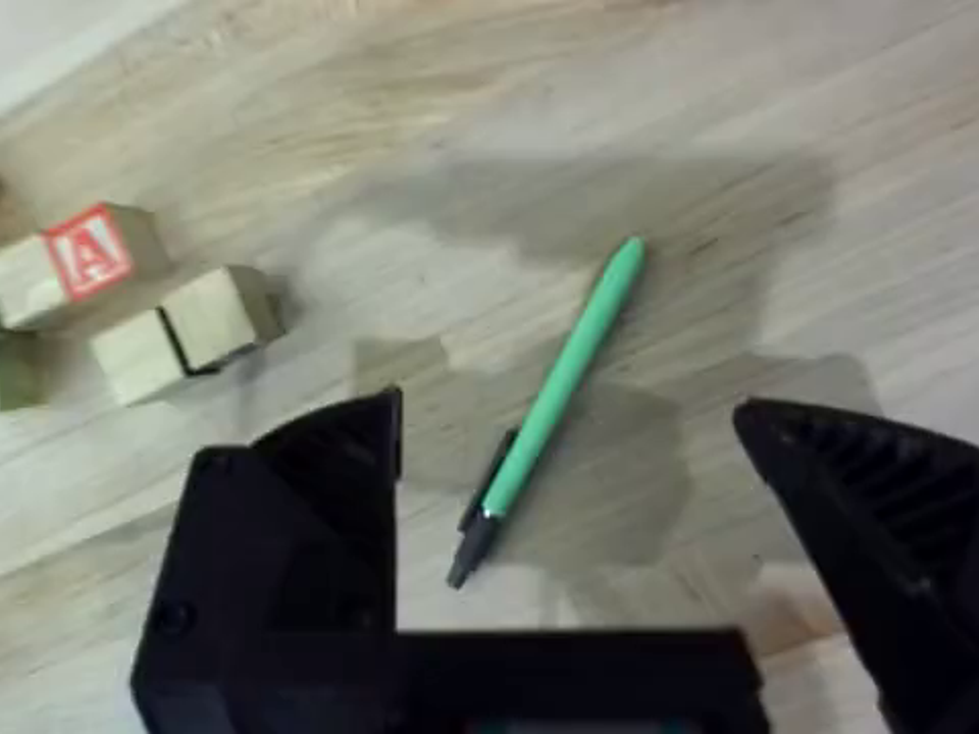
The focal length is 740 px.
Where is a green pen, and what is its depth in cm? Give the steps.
Position in the image: (523, 445)
Edge pixels: (449, 582), (636, 238)
Apparent span = sqrt((636 - 449)**2 + (582 - 238)**2) = 392 px
Real span ~ 14.3 cm
Depth = focal length * real span / apparent span = 740 * 14.3 / 392 = 27.0 cm
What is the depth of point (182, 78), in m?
0.30
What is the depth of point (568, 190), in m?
0.27
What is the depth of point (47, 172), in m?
0.31
